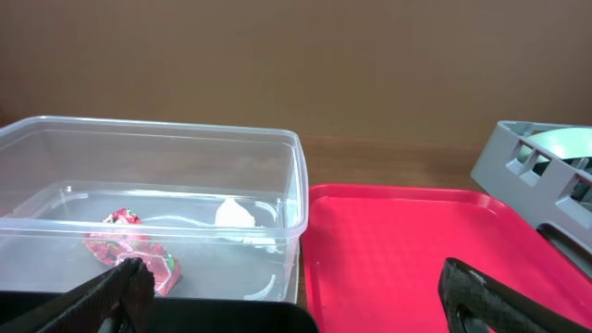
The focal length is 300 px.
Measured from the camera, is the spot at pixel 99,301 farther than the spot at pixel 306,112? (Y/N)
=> N.
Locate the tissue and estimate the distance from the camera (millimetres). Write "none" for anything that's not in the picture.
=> 236,213, 329 millimetres
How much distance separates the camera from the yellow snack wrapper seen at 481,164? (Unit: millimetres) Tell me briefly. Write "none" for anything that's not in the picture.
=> none
